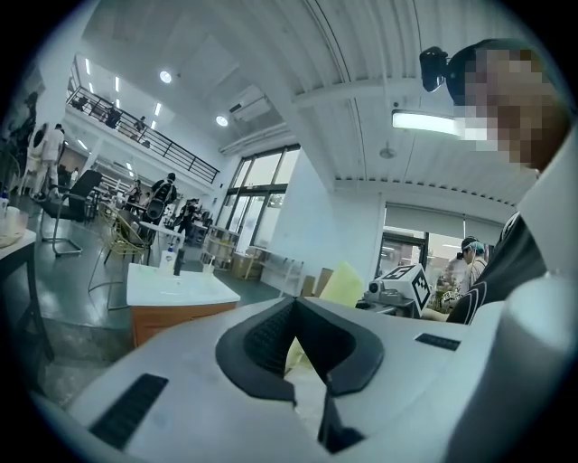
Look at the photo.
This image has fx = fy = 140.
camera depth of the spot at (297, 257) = 2.97 meters
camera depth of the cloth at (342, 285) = 0.16 meters
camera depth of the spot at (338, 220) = 2.74 meters
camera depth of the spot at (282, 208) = 3.57 meters
